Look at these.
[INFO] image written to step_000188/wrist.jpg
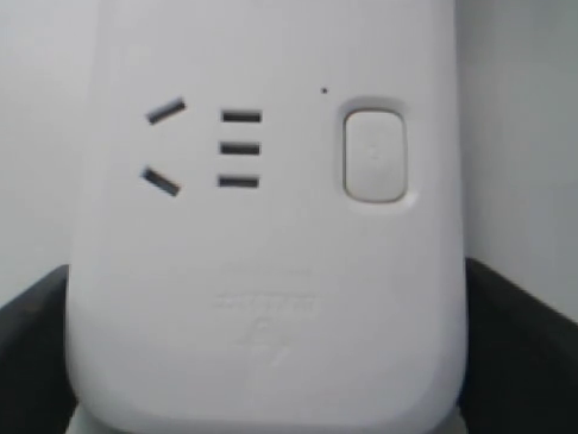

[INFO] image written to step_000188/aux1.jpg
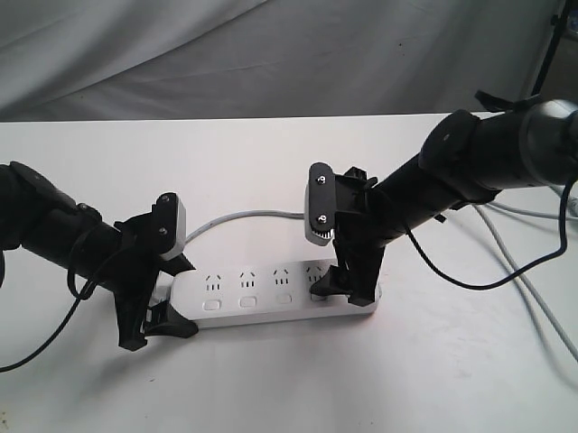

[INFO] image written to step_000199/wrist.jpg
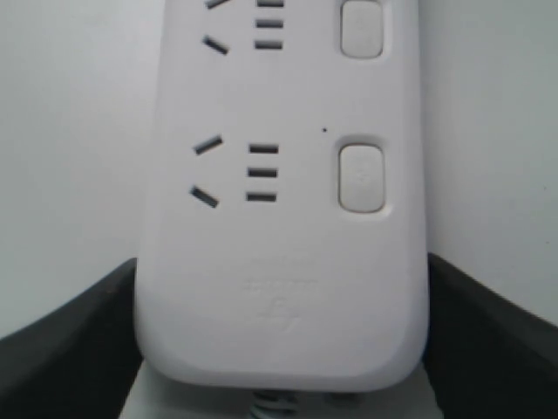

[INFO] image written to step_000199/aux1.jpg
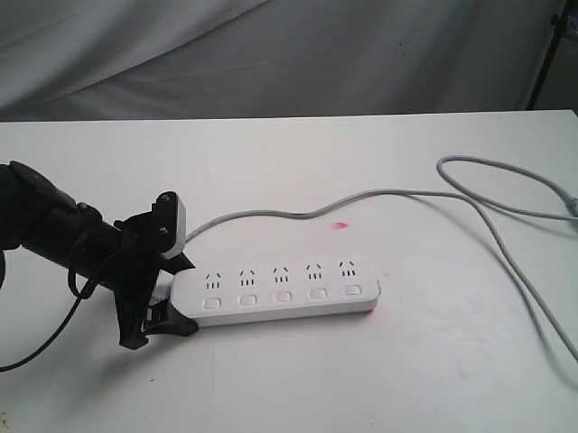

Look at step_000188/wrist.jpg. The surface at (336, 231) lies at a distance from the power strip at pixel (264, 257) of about 1.3 centimeters.
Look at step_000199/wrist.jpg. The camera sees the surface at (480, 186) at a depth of 13.7 centimeters.
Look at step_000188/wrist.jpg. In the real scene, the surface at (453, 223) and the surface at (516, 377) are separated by 2.6 centimeters, point to point.
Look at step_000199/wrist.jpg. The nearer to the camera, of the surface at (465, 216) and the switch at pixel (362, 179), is the switch at pixel (362, 179).
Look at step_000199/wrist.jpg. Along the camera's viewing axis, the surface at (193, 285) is 9.6 centimeters out.
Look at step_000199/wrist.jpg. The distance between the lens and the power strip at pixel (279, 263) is 9.6 centimeters.
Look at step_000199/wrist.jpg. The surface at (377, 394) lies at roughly 12.3 centimeters from the camera.
